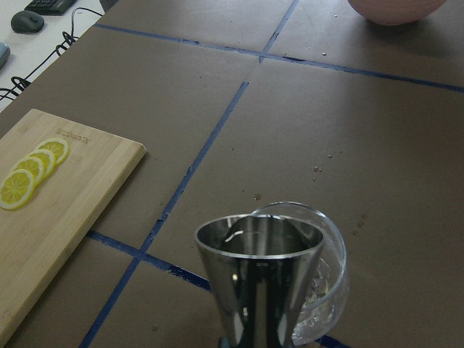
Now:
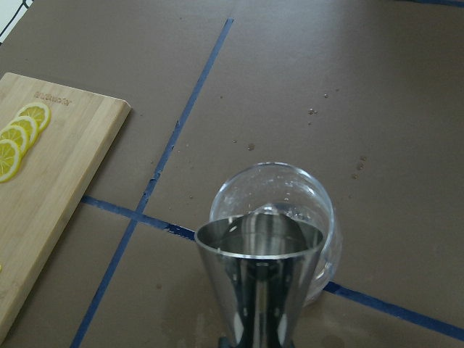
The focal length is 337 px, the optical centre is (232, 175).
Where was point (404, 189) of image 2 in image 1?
[403, 249]
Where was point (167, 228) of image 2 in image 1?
[169, 269]
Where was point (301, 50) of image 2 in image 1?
[309, 114]
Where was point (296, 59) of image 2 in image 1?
[304, 121]
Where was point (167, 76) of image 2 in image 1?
[183, 126]
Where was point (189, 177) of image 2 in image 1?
[196, 220]
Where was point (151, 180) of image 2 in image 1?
[158, 221]
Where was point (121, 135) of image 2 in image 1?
[134, 175]
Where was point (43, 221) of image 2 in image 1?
[46, 251]
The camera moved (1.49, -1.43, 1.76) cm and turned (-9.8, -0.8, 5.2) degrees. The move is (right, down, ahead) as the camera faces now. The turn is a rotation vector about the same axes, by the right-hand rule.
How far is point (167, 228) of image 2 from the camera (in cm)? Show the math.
Match in image 1: (169, 269)
Lens distortion: small
Without the rotation = (169, 269) rotated by (9.8, 0.8, -5.2) degrees = (182, 214)
Shift in x = 182 − 167 = 15 px
Pixels from centre = 182 − 232 = -50 px
Depth = (focal length × move right − pixels from centre × move ahead) ÷ shift = (337 × 1.49 − (-50) × 1.76) ÷ 15 = (502.13 − (-88)) ÷ 15 = 590.13 ÷ 15 = 39.3 cm
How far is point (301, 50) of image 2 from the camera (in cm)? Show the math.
Match in image 1: (309, 114)
Lens distortion: small
Without the rotation = (309, 114) rotated by (9.8, 0.8, -5.2) degrees = (309, 44)
Shift in x = 309 − 301 = 8 px, too small to triangulate
Estimated depth ≈ 45.4 cm
